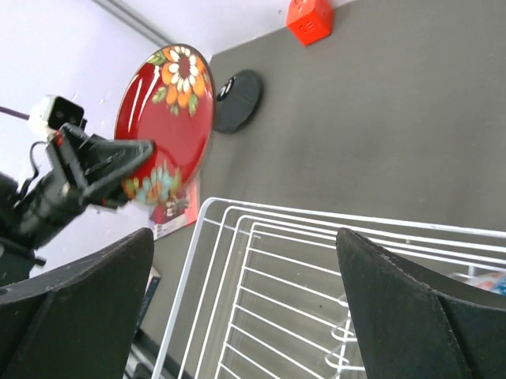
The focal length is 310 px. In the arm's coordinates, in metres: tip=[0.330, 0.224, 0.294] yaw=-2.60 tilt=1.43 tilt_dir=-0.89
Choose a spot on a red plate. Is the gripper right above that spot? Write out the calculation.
Red plate: pixel (168, 104)
Spot straight below the gripper: (419, 302)
Error right in the picture ≈ -0.123 m
Error up in the picture ≈ 0.174 m
Picture right, in the arm's axes = (cos(yaw), sin(yaw)) = (cos(-2.60), sin(-2.60)) = (-0.857, -0.516)
Picture up, in the arm's axes = (-sin(yaw), cos(yaw)) = (0.516, -0.857)
Move = error right * picture right + error up * picture up = -0.123 * (-0.857, -0.516) + 0.174 * (0.516, -0.857) = (0.195, -0.086) m
New position = tip + move = (0.330, 0.224) + (0.195, -0.086) = (0.525, 0.138) m
Distance to move = sqrt(0.195^2 + (-0.086)^2) = 0.213 m
Lined up (within 0.02 m)? 0.213 >= 0.02, so no
